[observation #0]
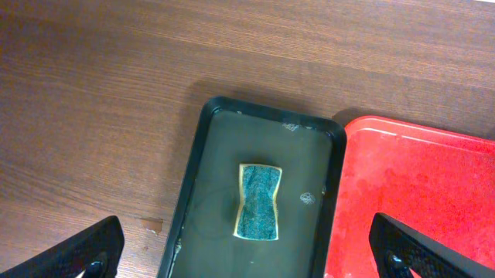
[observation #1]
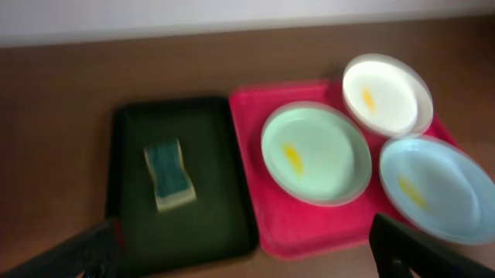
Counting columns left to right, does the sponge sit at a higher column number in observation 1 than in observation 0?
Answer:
no
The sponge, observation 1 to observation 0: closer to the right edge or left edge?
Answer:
right edge
